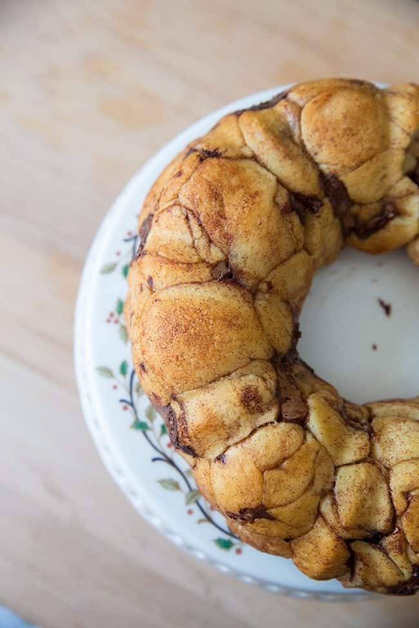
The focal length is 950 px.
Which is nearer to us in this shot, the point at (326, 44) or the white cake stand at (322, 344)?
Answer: white cake stand at (322, 344)
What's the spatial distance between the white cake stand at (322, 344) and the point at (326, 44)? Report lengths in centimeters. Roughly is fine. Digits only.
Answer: 19
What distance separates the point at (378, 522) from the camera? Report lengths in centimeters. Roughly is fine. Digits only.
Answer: 42
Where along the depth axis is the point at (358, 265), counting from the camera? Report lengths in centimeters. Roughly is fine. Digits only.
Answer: 49
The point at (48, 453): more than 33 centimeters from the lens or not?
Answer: Yes
